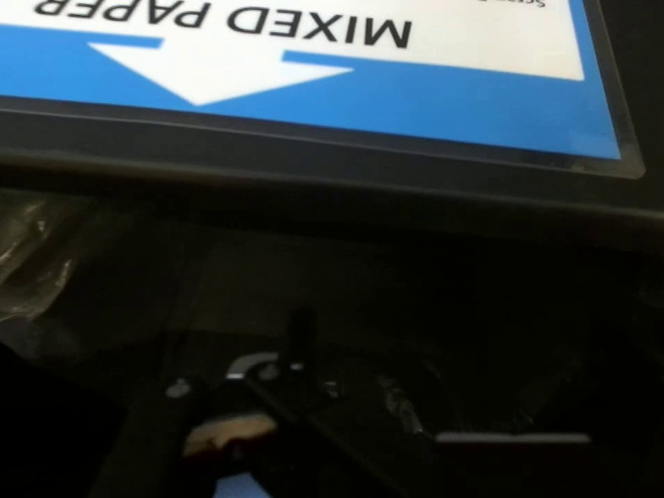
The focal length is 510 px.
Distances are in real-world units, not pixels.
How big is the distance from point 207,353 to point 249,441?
43.8cm

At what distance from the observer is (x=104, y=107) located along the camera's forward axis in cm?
17.5

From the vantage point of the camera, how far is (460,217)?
162 millimetres

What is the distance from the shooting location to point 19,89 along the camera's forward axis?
7.09 inches

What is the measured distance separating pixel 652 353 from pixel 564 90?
0.099 m

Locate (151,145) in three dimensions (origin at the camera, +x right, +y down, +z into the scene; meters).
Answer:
(-0.058, -0.033, 0.166)

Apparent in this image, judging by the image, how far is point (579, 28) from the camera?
197 mm

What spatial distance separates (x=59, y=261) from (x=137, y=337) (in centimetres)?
16.1

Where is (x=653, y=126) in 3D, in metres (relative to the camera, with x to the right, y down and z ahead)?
(0.110, -0.042, 0.168)

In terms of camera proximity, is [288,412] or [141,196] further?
[141,196]

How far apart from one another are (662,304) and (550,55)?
0.424 ft

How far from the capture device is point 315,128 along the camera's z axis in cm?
16.9

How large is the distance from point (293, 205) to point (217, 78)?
0.056 meters

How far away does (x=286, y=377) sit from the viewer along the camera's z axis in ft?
0.370

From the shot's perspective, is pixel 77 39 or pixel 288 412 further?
pixel 77 39

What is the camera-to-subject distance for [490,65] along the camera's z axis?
0.186 meters

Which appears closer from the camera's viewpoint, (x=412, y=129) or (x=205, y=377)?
(x=412, y=129)

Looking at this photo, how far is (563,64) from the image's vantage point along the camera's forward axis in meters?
0.185

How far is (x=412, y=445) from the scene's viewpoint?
0.082 m

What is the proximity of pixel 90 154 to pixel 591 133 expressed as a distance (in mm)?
164

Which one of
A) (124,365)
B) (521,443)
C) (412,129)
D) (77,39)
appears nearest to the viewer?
(521,443)

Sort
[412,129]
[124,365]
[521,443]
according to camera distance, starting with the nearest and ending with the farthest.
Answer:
[521,443] → [412,129] → [124,365]

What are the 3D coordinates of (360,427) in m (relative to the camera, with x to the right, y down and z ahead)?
(0.005, 0.032, 0.089)
